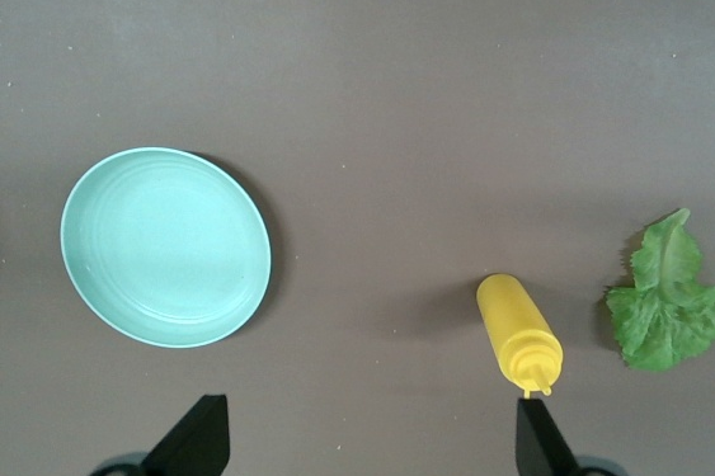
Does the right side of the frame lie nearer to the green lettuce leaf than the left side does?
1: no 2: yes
2
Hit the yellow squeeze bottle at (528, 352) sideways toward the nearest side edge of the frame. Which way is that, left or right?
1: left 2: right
2
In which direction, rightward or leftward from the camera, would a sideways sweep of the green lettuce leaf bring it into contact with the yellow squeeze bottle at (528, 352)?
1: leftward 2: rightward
1
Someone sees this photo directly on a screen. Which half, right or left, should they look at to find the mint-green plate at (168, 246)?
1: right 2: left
2
